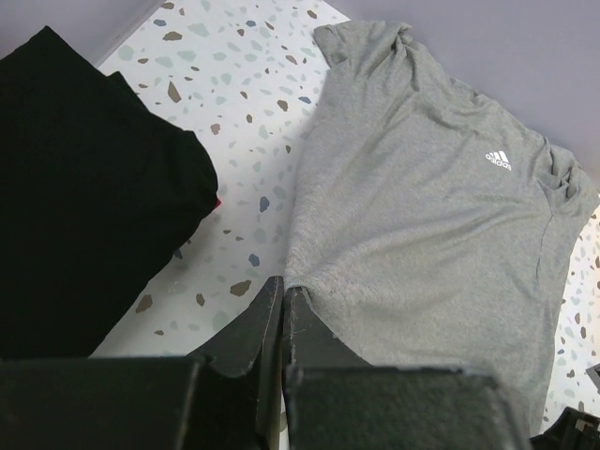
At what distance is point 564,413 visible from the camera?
380 mm

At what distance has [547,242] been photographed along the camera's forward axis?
0.626m

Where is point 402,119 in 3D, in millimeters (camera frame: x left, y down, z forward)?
(-158, -178, 597)

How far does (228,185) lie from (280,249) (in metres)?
0.102

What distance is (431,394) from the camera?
0.104 ft

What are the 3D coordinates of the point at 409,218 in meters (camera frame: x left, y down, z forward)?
(-0.150, -0.013, 0.531)

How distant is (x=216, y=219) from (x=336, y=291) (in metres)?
0.166

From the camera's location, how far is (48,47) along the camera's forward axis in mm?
345

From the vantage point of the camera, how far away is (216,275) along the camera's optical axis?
0.409m

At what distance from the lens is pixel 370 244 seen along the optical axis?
1.558 ft

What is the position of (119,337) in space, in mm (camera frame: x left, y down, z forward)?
(183, 108, 355)

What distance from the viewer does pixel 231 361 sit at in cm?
7.2

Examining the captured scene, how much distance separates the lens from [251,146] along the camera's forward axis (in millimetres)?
480

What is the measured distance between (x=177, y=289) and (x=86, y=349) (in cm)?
11.4

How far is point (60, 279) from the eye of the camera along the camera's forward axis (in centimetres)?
27.8

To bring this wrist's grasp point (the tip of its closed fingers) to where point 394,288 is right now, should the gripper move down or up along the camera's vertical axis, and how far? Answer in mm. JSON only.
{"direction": "down", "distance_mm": 53}

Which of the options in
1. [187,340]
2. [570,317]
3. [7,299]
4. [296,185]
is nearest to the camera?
[7,299]

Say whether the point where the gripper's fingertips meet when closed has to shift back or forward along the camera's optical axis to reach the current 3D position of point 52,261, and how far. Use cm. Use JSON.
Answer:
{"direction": "forward", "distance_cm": 13.1}

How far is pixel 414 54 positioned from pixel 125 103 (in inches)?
19.61

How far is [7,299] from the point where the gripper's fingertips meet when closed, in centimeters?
24.6

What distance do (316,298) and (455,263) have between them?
0.765 ft

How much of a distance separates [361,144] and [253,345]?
1.628ft

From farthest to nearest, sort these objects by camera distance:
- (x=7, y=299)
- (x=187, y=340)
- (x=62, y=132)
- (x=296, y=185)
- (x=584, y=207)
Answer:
(x=584, y=207) → (x=296, y=185) → (x=187, y=340) → (x=62, y=132) → (x=7, y=299)

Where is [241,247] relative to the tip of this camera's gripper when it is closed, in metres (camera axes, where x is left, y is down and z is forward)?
(0.068, -0.001, 0.282)

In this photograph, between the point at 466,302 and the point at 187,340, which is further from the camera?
the point at 466,302

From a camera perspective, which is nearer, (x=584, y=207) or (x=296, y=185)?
(x=296, y=185)

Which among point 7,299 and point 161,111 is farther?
point 161,111
